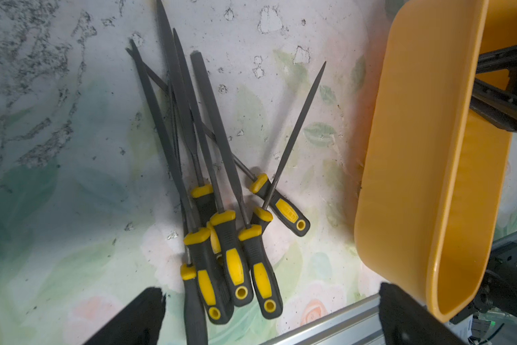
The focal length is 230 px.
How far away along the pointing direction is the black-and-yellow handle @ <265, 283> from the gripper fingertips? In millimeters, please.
~38 mm
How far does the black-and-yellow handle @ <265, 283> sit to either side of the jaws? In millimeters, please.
Left 5 mm
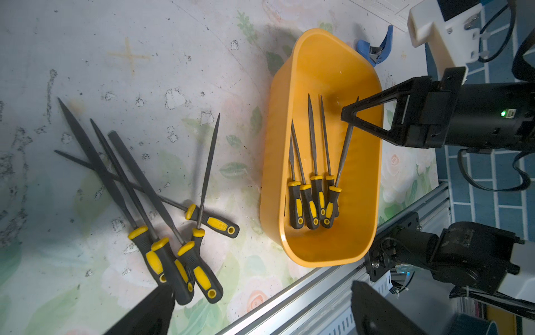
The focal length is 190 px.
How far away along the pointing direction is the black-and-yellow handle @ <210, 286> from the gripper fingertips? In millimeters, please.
~53 mm
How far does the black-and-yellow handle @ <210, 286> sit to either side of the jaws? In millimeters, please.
Left 49 mm
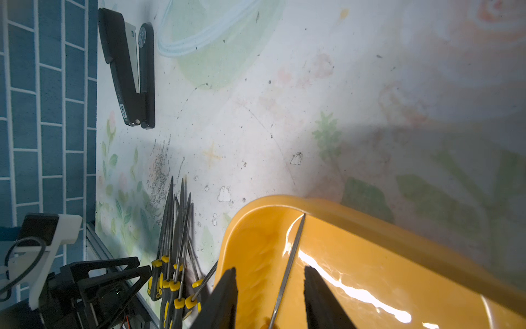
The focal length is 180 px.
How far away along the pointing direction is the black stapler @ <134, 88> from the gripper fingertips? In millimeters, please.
~236 mm
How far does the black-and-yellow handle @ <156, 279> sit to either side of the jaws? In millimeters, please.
Left 168 mm
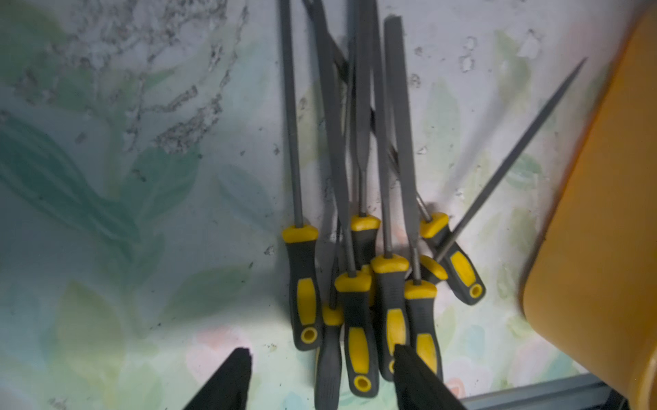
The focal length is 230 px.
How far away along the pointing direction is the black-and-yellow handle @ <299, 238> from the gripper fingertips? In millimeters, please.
~28 mm
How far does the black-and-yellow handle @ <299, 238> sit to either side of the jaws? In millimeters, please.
Left 11 mm
